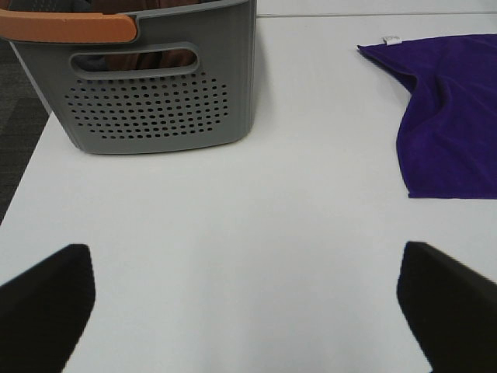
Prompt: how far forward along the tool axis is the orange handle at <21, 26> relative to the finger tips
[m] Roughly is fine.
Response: Roughly 0.26 m.

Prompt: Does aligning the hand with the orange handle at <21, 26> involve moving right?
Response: No

